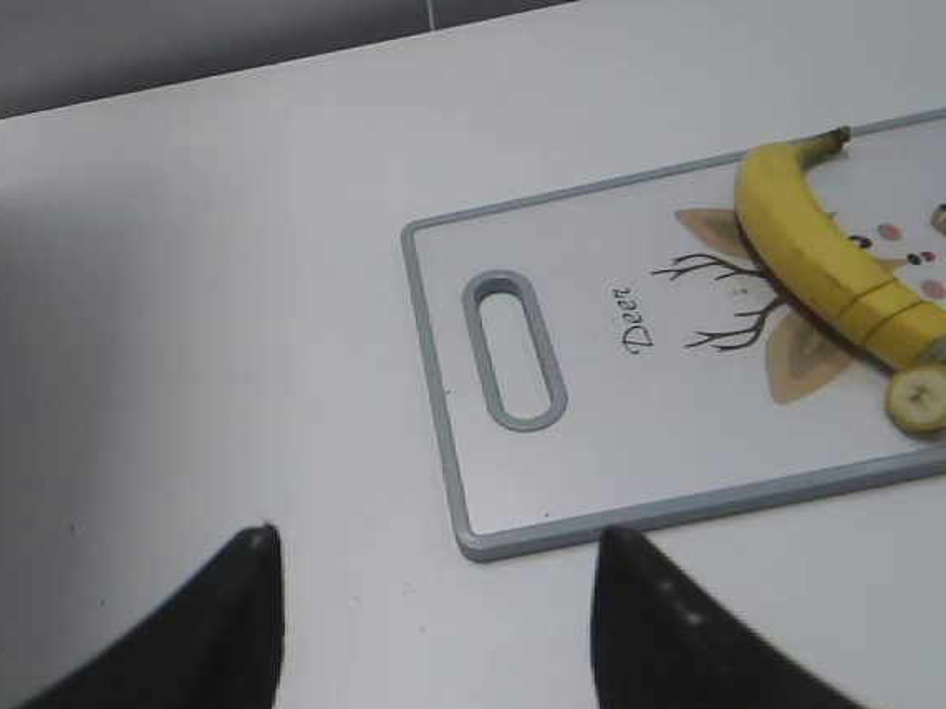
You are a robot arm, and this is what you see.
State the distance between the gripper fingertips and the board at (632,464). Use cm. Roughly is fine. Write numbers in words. Twenty-six centimetres.
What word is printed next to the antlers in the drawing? The word "Deer" is printed there.
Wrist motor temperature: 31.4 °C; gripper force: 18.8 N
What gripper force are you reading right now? 18.8 N
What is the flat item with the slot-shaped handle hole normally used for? It is a cutting board, normally used as a surface for chopping food.
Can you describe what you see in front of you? A yellow banana, with a cut piece at one end, lies on a white cutting board with a grey rim on a white table, and two dark, blurry gripper fingers show at the bottom.
